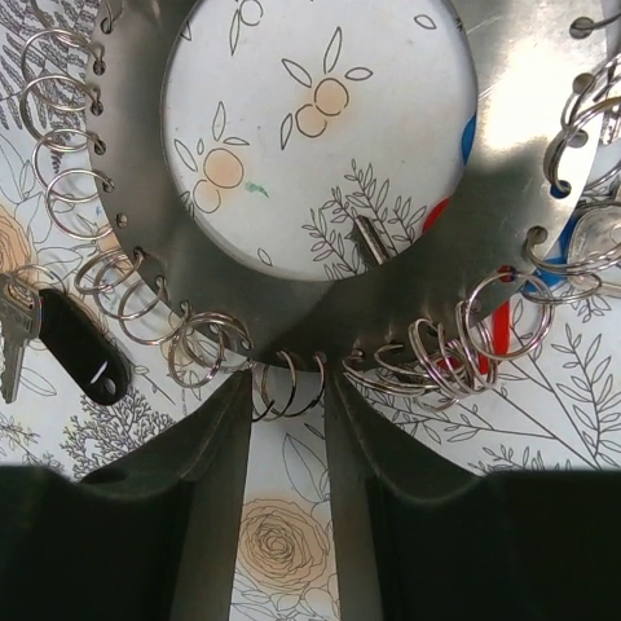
the silver key @ column 16, row 300 left/right from fingers: left: 9.8 cm
fingertip plane to the silver key @ column 16, row 300: 4.0 cm
